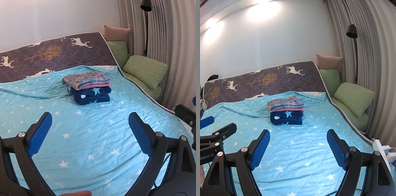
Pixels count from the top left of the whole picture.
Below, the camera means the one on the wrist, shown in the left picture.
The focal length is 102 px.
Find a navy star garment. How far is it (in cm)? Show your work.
Position in the image: (92, 96)
Opposite edges: (71, 96), (108, 95)
Apparent size = sqrt((108 - 71)^2 + (96 - 95)^2) = 37 px
True size: about 20.5 cm
Depth = focal length * true size / apparent size = 102 * 20.5 / 37 = 56.5 cm
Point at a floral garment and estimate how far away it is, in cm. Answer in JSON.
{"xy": [86, 80], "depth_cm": 49.7}
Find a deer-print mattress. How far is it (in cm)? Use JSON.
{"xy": [54, 54], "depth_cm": 104.6}
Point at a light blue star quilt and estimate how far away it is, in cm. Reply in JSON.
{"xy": [94, 138], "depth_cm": 33.0}
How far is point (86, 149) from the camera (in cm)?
28.5
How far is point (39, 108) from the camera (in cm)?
50.5
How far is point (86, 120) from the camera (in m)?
0.417
